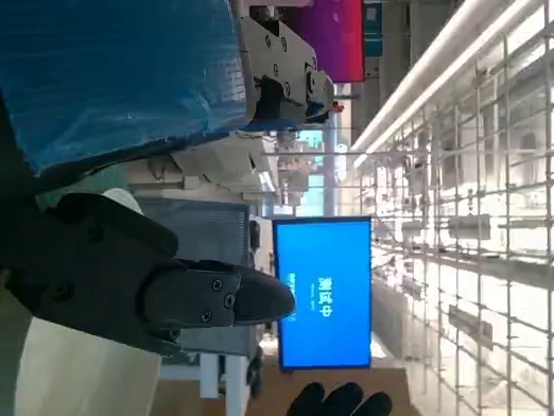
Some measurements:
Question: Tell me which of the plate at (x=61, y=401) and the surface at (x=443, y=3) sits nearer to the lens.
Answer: I'd say the plate at (x=61, y=401).

